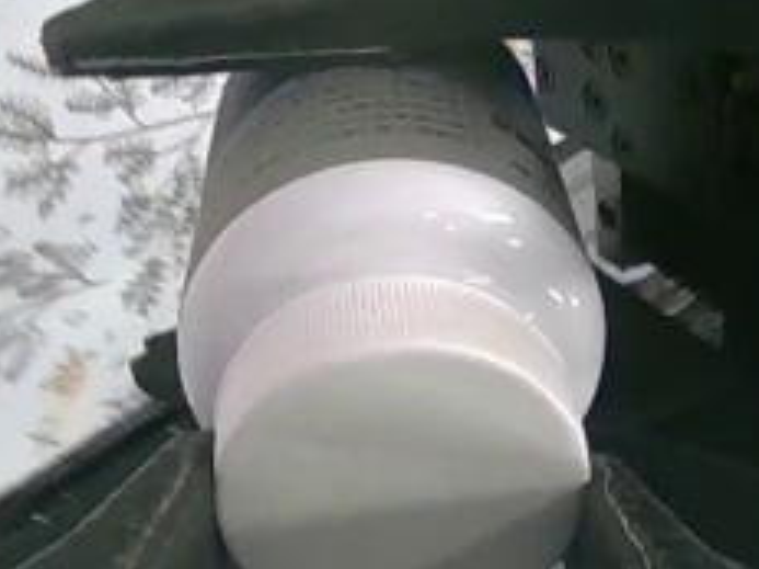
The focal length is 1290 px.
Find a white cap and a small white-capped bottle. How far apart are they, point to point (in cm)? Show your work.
White cap: at (405, 455), depth ≈ 12.8 cm
Small white-capped bottle: at (389, 340), depth ≈ 12.2 cm
Gap across the image ≈ 1.2 cm
Depth gap = 12.8 - 12.2 = 0.6 cm
Straight-line distance = sqrt(gap across the image^2 + depth gap^2) = sqrt(1.2^2 + 0.6^2) = 1.3 cm
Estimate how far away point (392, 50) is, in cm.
15.9
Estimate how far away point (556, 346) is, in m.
0.141
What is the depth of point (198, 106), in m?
0.378
